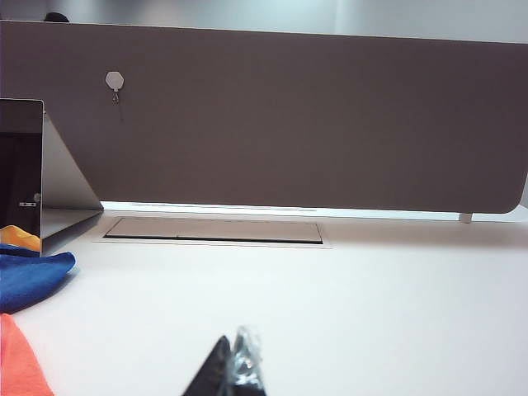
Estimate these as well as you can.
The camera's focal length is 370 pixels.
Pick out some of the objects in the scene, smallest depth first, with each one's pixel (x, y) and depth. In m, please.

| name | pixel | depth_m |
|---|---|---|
| orange cloth | [21, 374] | 0.316 |
| blue cloth | [26, 279] | 0.470 |
| black monitor | [21, 120] | 0.539 |
| orange cloth | [10, 234] | 0.563 |
| white adhesive hook | [114, 79] | 0.666 |
| gray desk divider panel | [160, 115] | 0.688 |

